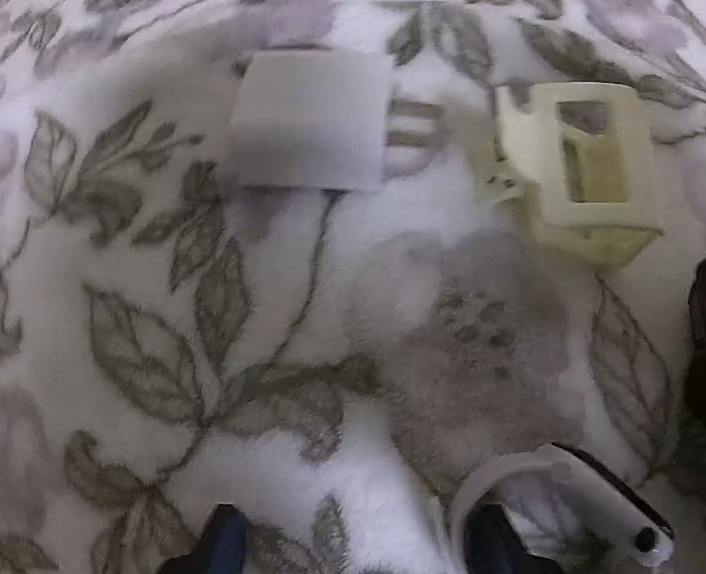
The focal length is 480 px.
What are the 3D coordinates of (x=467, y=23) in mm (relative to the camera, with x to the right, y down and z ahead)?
(42, -102, 160)

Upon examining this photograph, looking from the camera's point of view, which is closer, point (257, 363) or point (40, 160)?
point (257, 363)

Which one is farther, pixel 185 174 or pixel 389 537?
pixel 185 174

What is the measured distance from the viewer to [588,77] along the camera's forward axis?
0.155m

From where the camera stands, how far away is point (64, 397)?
125 millimetres

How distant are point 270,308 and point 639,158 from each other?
0.360 feet

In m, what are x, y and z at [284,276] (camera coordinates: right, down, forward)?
(-0.019, -0.003, 0.134)

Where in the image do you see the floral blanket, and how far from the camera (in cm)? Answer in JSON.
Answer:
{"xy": [42, 362], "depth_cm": 12.9}

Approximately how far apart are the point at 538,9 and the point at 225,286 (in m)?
0.166

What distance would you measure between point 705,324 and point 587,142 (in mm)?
60

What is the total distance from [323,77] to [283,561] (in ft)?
0.429

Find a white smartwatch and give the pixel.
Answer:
[576, 511]

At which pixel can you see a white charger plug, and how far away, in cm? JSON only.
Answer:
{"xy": [309, 132], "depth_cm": 12.1}

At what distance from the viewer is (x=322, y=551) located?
109 mm

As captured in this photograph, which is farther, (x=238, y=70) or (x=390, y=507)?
(x=238, y=70)

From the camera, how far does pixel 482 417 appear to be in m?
0.118

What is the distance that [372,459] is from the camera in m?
0.116

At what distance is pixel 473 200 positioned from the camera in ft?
0.457

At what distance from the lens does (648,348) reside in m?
0.122

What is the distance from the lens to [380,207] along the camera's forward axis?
5.49 inches
